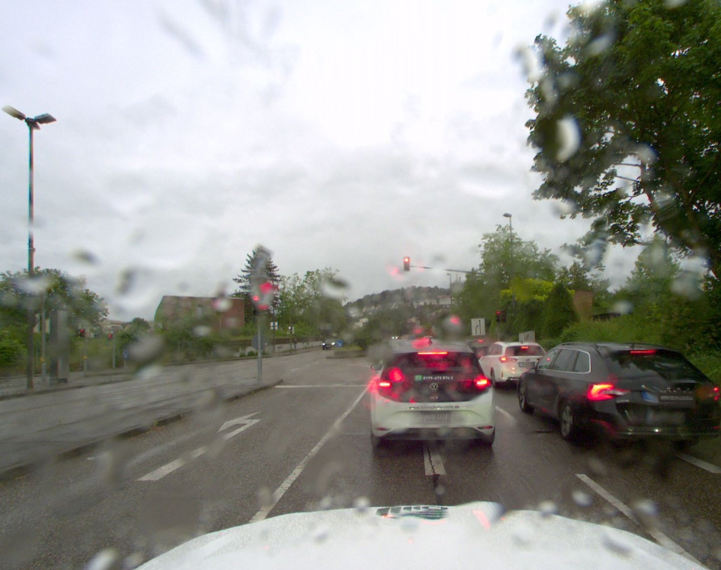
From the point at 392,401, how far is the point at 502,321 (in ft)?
95.2

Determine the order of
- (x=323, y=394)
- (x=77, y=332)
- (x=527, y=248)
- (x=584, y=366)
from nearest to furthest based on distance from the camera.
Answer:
(x=584, y=366), (x=323, y=394), (x=77, y=332), (x=527, y=248)

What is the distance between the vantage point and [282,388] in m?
14.4

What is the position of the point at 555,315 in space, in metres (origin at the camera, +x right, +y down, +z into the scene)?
(11.33, 1.74, 24.46)

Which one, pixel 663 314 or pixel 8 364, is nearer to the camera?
pixel 663 314

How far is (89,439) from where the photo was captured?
6.83 m

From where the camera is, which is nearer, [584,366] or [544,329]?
[584,366]

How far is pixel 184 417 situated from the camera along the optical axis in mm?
9097

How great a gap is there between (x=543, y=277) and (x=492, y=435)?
5283 cm

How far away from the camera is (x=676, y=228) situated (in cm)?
1095

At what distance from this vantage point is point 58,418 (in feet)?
32.4

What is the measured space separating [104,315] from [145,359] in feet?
144

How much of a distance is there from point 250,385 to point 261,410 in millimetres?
4618

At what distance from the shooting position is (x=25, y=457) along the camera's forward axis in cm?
585

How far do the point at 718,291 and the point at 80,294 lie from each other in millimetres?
86259

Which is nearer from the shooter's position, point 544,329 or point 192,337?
point 544,329

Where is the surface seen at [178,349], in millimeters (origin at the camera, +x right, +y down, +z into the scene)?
(-16367, 6023, 41773)

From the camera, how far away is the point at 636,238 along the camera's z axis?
48.1 feet

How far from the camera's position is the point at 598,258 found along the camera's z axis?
14.8 metres

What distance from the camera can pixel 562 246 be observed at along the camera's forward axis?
14937mm

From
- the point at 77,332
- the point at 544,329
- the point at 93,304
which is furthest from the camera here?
the point at 93,304

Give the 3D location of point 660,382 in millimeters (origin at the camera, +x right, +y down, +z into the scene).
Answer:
(3701, 1164, 4978)

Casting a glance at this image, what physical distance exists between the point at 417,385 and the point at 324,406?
16.2ft
